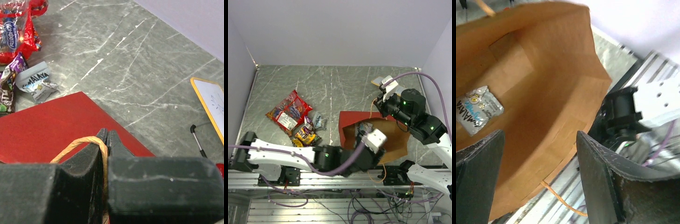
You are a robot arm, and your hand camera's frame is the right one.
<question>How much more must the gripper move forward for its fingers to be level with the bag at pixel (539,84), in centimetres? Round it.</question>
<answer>The approach depth from the fingertips to the bag at pixel (539,84) is about 26 centimetres.</answer>
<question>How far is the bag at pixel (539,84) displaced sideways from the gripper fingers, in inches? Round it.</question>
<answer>The side offset from the fingertips to the bag at pixel (539,84) works out to 1 inch left.</answer>
